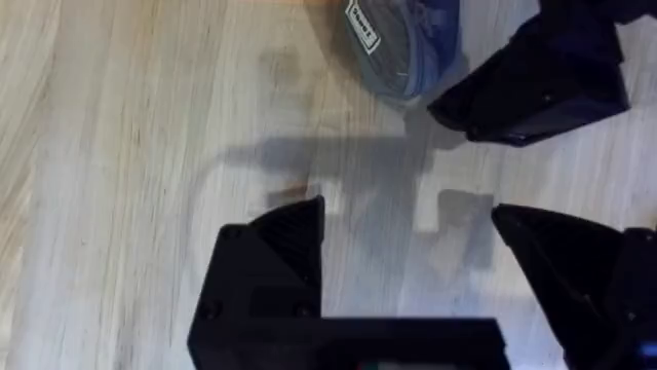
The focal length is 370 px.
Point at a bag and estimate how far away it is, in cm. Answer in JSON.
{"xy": [402, 31], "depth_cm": 24.8}
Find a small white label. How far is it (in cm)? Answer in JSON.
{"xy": [371, 40], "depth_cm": 27.4}
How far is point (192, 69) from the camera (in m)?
0.310
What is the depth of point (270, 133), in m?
0.310
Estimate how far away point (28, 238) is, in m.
0.316
